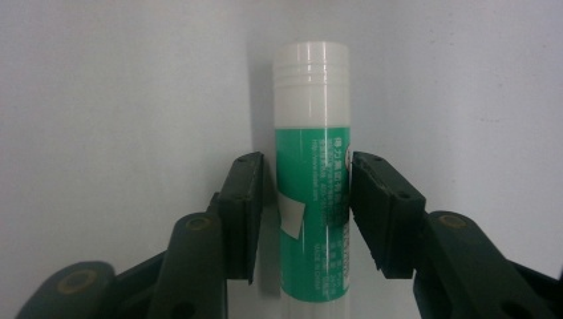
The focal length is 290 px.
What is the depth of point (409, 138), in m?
0.119
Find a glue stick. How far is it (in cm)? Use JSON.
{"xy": [311, 91], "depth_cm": 7.6}
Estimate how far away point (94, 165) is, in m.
0.100
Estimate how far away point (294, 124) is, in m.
0.079
